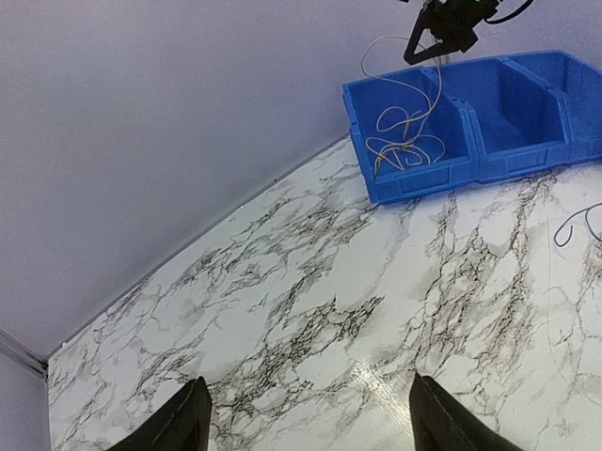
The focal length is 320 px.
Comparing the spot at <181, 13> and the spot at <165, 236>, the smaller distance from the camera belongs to the spot at <181, 13>.
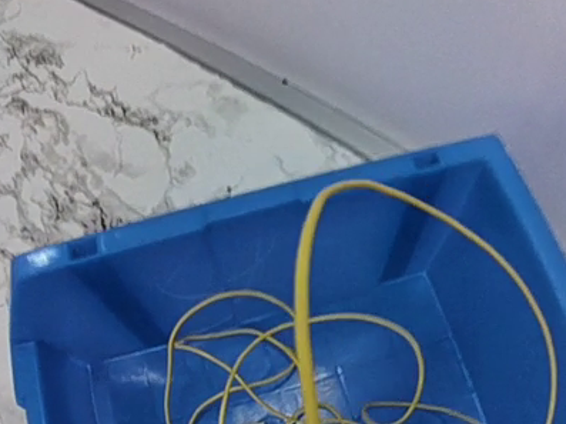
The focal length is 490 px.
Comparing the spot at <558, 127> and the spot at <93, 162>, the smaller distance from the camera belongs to the spot at <558, 127>.
